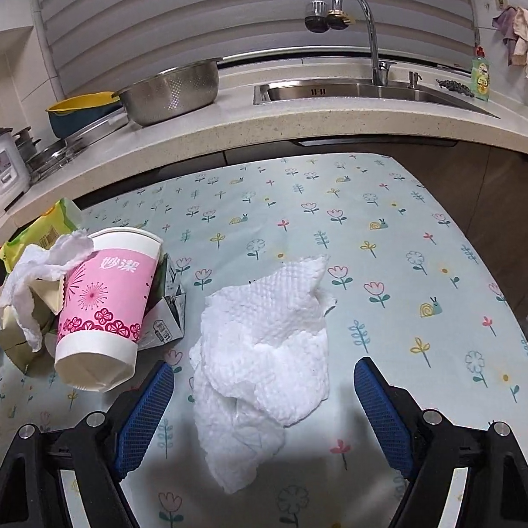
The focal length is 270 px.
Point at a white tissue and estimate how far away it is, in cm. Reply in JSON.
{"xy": [259, 355], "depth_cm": 15.0}
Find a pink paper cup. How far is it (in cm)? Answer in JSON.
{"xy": [106, 292], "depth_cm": 12.1}
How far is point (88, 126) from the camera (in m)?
0.559
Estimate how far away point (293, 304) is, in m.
0.145
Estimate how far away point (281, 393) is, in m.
0.142
